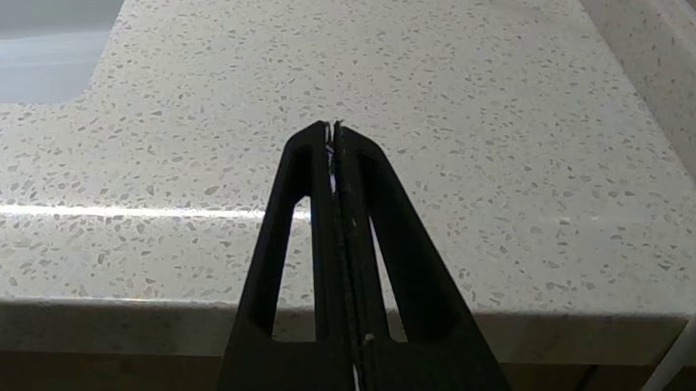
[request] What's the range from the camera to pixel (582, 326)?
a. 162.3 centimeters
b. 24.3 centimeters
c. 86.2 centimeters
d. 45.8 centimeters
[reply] b
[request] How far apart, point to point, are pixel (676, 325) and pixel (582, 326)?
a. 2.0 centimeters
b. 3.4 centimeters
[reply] b
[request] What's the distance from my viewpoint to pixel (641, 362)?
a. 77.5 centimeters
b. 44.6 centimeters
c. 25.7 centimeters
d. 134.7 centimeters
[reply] c
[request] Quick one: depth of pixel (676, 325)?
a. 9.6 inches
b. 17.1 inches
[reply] a
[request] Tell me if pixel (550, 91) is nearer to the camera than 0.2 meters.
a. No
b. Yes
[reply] a
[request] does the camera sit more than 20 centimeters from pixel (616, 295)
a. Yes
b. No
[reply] a
